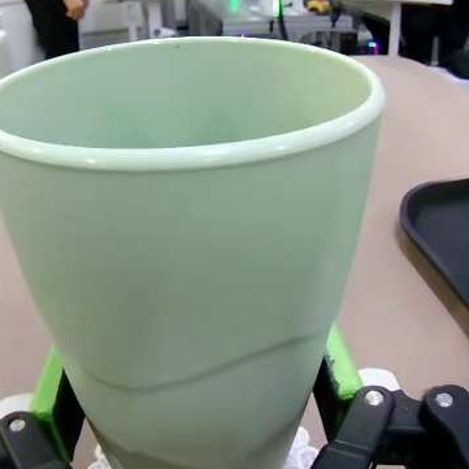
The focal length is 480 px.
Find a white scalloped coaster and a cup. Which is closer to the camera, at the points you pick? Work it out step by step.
White scalloped coaster: pixel (303, 454), depth ≈ 17.2 cm
Cup: pixel (178, 181), depth ≈ 6.0 cm
Compare the depths: 6.0 < 17.2
Answer: cup
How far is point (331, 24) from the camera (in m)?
1.90
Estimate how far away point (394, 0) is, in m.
1.92
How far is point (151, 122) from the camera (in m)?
0.13
